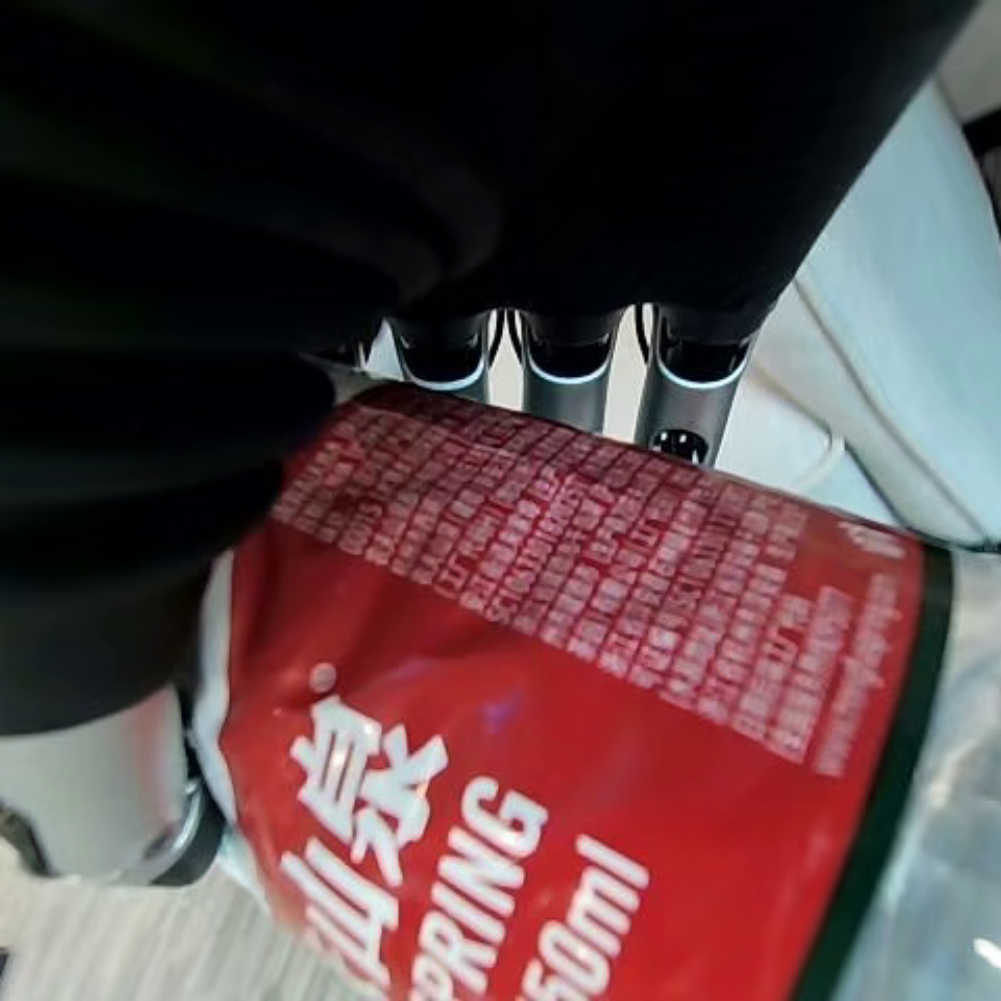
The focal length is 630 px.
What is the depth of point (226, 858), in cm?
9.0
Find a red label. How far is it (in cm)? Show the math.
Location: (566, 678)
Endpoints: (229, 637), (856, 825)
Span in pixels = √((856 - 229)² + (825 - 637)²) = 655 px
Physical span ≈ 7.4 cm
Distance from the camera = focal length · physical span / span in pixels = 630 · 7.4 / 655 = 7.1 cm
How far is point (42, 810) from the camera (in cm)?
7.3
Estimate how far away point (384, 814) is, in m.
0.070
